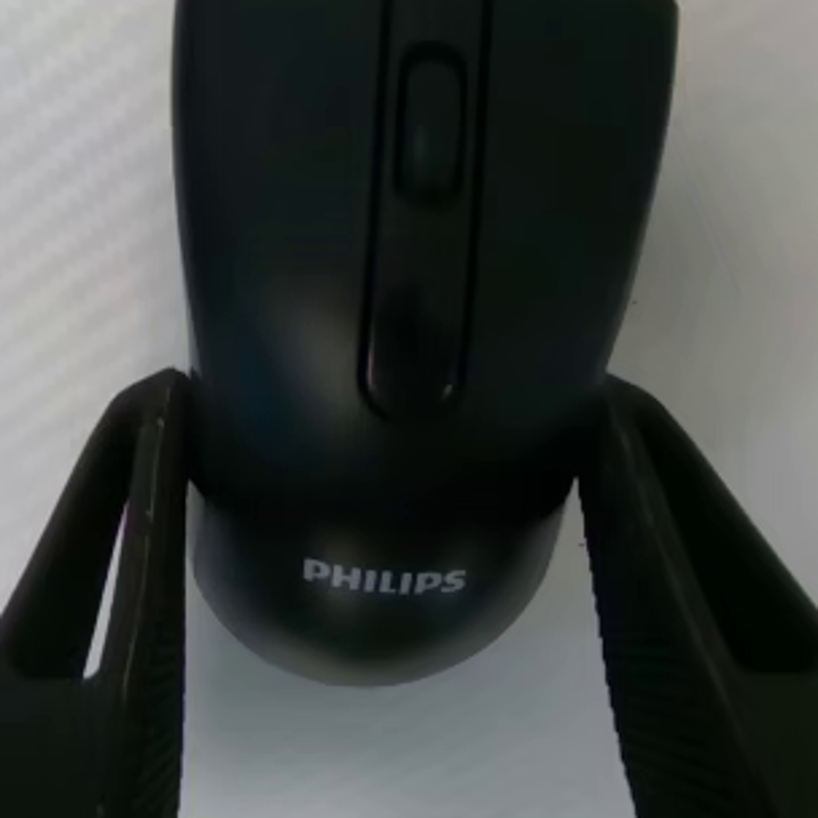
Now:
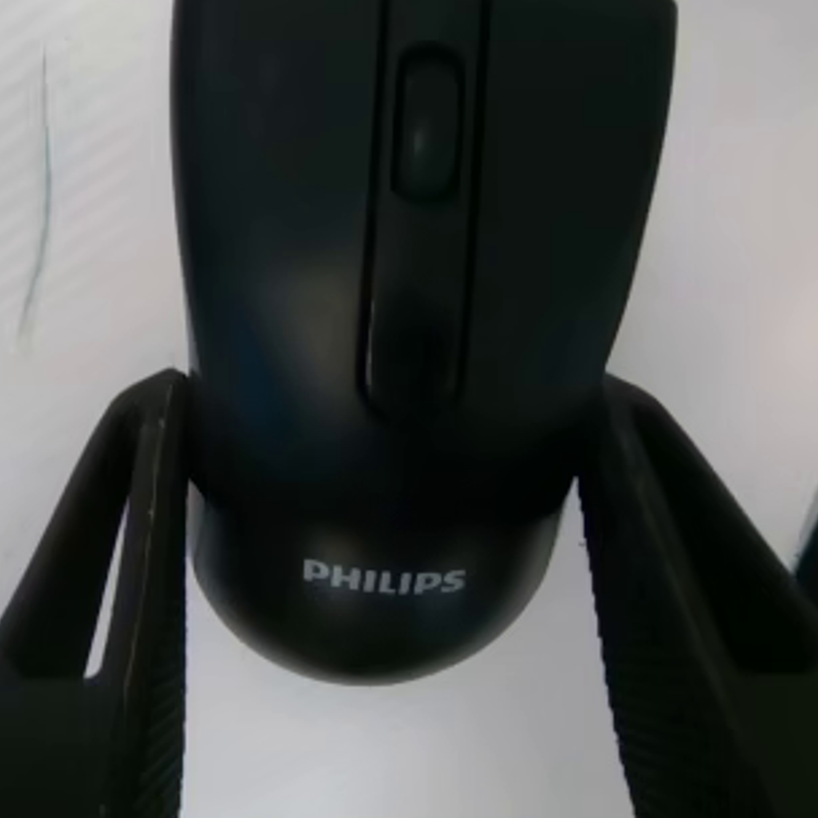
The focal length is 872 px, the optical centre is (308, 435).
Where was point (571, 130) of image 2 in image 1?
on the gripper
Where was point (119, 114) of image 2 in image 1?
hidden
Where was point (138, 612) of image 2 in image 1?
on the gripper
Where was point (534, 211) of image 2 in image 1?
on the gripper
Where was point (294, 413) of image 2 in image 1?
on the gripper
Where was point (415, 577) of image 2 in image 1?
on the gripper
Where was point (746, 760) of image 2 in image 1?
on the gripper
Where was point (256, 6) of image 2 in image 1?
on the gripper
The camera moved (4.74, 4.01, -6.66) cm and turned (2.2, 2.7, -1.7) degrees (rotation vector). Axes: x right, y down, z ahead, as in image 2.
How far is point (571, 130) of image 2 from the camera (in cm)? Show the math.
In image 1: it moves with the camera, so can't triangulate
Depth: about 9.3 cm
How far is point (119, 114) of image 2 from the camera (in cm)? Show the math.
In image 1: hidden, so can't triangulate
Depth: about 19.1 cm
